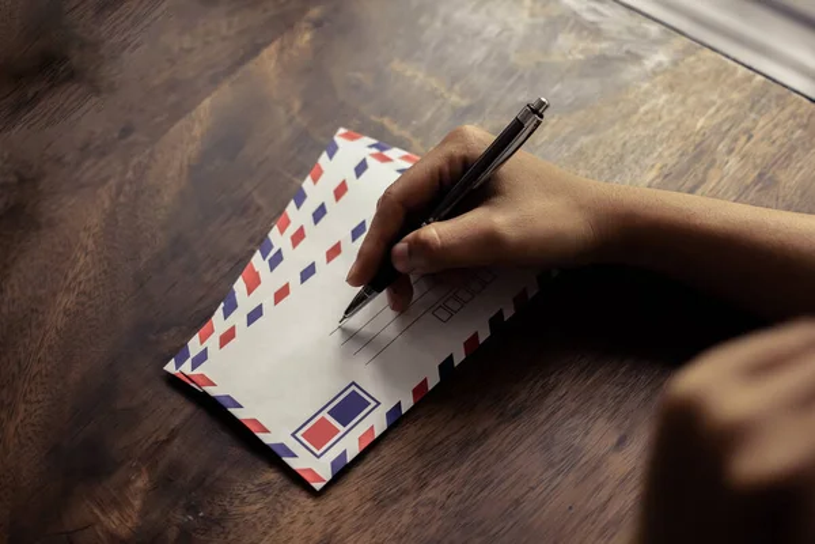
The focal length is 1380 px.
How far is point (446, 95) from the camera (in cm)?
67.5
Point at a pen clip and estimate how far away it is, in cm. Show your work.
Location: (510, 150)
Opposite edges: (473, 188), (541, 117)
Size in pixels = √((541 − 473)² + (188 − 117)²) = 98 px
Physical size ≈ 4.1 cm
Distance = focal length × physical size ÷ size in pixels = 1380 × 4.1 ÷ 98 = 57.7 cm
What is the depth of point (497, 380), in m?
0.588
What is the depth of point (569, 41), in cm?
68.7
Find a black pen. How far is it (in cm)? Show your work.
Location: (459, 193)
Opposite edges: (340, 321), (546, 101)
Size in pixels = √((546 − 340)² + (321 − 101)²) = 301 px
Physical size ≈ 12.8 cm
Distance = focal length × physical size ÷ size in pixels = 1380 × 12.8 ÷ 301 = 58.7 cm
